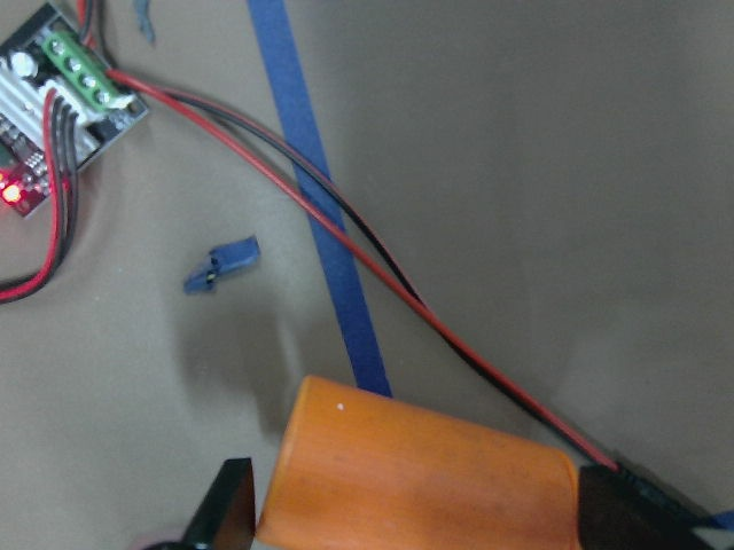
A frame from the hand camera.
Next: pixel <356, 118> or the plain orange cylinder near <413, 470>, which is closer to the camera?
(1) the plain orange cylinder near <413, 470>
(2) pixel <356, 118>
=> 1
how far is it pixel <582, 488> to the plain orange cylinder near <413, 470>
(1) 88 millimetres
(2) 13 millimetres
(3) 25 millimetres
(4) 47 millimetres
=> 4
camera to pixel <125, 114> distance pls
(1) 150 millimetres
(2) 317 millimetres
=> 1
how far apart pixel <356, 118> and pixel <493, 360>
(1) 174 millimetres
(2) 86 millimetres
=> 2
